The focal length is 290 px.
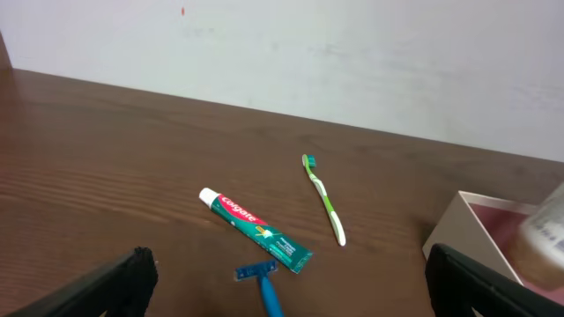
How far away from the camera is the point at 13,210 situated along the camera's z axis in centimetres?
29.5

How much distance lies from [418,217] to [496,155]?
1.224 feet

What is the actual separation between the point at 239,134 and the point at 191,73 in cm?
18.1

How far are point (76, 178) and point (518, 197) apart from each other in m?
0.676

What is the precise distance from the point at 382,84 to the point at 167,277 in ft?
1.662

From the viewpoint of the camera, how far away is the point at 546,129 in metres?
0.609

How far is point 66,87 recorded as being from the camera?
0.552 m

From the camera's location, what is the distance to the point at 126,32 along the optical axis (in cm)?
54.2

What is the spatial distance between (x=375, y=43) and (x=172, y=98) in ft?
1.368

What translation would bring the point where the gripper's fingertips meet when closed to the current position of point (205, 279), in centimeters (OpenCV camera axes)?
(-7.3, 7.9, 17.1)

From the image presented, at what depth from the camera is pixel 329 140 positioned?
551mm

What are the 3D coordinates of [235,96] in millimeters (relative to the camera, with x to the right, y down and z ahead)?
(-103, -132, 601)

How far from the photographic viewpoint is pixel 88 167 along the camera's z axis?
1.212ft

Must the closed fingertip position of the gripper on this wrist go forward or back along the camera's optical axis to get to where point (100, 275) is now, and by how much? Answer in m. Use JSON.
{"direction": "back", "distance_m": 0.022}

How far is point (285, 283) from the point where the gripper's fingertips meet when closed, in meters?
0.201

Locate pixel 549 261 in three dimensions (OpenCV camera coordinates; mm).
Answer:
(210, 81, 225)

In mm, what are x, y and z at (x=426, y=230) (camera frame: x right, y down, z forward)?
(188, 94, 377)

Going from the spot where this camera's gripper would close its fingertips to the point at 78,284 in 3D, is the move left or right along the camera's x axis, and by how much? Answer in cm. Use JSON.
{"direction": "left", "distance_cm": 5.0}

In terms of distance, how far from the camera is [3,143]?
382mm

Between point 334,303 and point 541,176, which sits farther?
point 541,176

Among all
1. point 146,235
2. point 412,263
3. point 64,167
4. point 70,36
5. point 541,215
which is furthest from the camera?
point 70,36

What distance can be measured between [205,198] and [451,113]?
535mm

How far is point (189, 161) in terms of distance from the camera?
0.418 m

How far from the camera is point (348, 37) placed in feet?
1.732

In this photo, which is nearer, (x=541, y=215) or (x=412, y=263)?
(x=541, y=215)

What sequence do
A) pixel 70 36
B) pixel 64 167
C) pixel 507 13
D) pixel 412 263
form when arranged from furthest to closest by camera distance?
1. pixel 70 36
2. pixel 507 13
3. pixel 64 167
4. pixel 412 263

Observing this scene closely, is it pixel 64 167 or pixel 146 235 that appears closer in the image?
pixel 146 235
